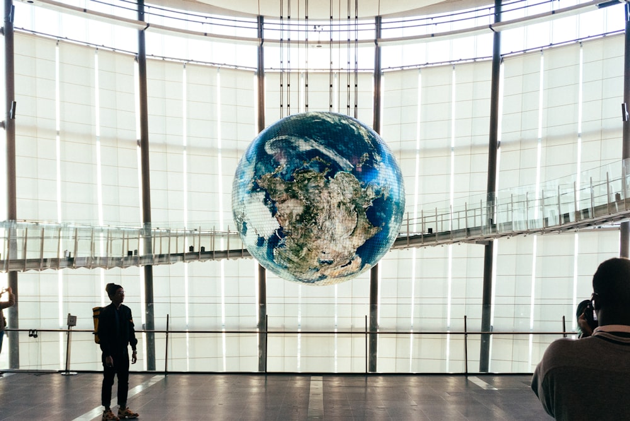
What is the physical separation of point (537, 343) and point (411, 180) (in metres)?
8.55

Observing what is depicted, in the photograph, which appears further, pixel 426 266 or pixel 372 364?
pixel 426 266

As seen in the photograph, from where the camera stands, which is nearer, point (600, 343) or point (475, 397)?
point (600, 343)

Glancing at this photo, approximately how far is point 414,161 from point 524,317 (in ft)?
23.0

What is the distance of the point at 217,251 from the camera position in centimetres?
1755

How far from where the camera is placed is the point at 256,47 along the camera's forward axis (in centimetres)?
2066

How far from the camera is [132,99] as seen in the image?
65.2ft

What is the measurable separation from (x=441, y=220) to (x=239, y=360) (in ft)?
25.9

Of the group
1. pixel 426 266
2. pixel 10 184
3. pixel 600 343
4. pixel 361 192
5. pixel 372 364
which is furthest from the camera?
pixel 426 266

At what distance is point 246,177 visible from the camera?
5.98m

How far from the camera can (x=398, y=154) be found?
20828mm

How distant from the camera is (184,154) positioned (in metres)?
20.6

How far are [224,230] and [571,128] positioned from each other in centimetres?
1202

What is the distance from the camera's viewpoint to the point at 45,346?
13.3 meters

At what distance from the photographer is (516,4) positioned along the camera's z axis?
61.1 ft

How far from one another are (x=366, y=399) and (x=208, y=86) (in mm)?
14530

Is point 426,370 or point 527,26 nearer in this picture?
point 426,370

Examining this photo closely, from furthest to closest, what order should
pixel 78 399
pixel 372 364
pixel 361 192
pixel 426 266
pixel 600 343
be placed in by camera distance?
pixel 426 266 → pixel 372 364 → pixel 78 399 → pixel 361 192 → pixel 600 343

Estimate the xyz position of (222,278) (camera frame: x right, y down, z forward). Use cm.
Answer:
(-346, 255, 2077)

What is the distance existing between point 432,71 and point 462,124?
2239 millimetres

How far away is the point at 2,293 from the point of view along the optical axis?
8.79m

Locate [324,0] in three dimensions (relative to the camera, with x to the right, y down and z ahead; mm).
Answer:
(322, -6926, 18312)

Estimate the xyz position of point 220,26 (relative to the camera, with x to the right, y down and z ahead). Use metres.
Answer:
(-3.44, -6.66, 20.14)
